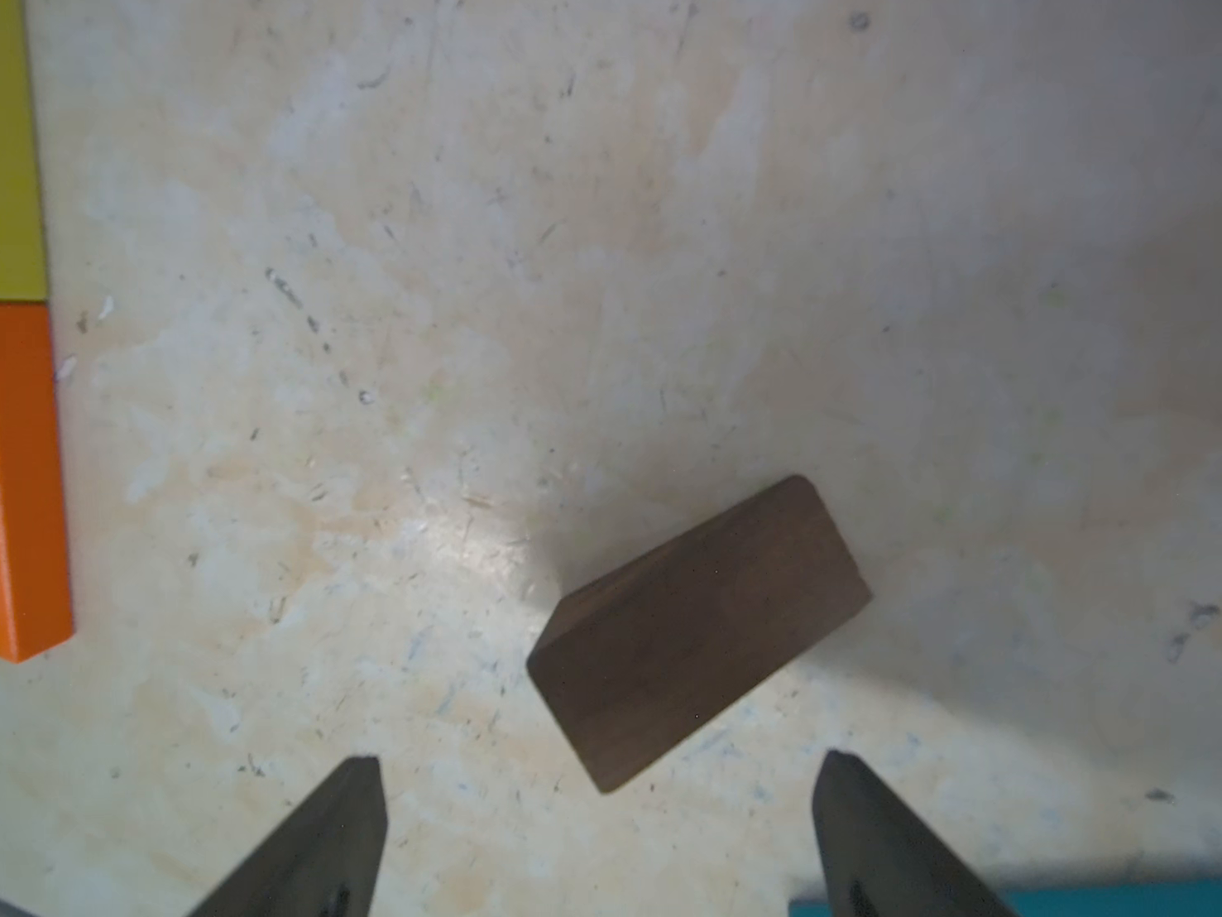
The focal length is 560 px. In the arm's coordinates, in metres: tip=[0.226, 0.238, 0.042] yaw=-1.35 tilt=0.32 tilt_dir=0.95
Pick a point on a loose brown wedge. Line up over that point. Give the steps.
Loose brown wedge: at (698, 628)
Going straight down, the gripper lands at: (610, 759)
Error right in the image ~ 0.014 m
Error up in the image ~ 0.021 m
Image right, in the arm's axes = (cos(yaw), sin(yaw)) = (cos(-1.35), sin(-1.35)) = (0.219, -0.976)
Image up, in the arm's axes = (-sin(yaw), cos(yaw)) = (0.976, 0.219)
Move = error right * image right + error up * image up = 0.014 * (0.219, -0.976) + 0.021 * (0.976, 0.219) = (0.024, -0.009) m
Goal = tip + move = (0.226, 0.238) + (0.024, -0.009) = (0.250, 0.229) m
Distance to move = sqrt(0.024**2 + (-0.009)**2) = 0.026 m
Lined up before moving (within 0.02 m)? 0.026 >= 0.02, so no
